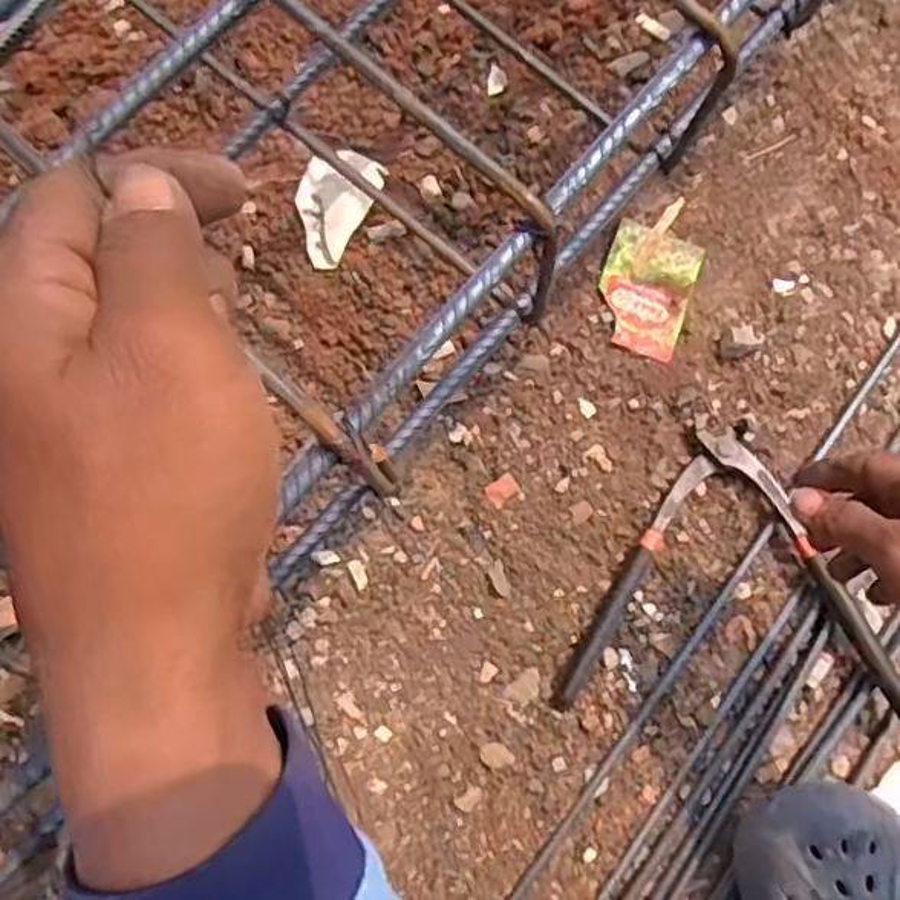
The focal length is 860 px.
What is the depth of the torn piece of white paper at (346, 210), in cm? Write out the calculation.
Edges: (375, 161), (315, 270)
Physical size: about 8.9 cm
Size in pixels = sqrt((375 - 315)^2 + (270 - 161)^2) = 124 px
Distance = focal length * physical size / size in pixels = 860 * 8.9 / 124 = 61.7 cm
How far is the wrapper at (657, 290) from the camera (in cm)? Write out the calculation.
Edges: (669, 231), (629, 351)
Physical size: about 9.0 cm
Size in pixels = sqrt((669 - 629)^2 + (351 - 231)^2) = 126 px
Distance = focal length * physical size / size in pixels = 860 * 9.0 / 126 = 61.4 cm
